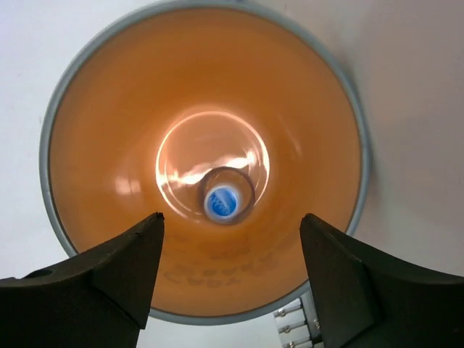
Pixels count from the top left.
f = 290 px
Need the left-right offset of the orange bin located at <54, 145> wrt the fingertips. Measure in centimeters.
12.6 centimeters left, more or less.
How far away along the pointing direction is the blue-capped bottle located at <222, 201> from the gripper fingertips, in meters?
0.177 meters.
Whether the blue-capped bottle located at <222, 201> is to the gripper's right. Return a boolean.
False
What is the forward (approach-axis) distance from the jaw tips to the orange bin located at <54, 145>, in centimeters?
About 6.9 centimeters.
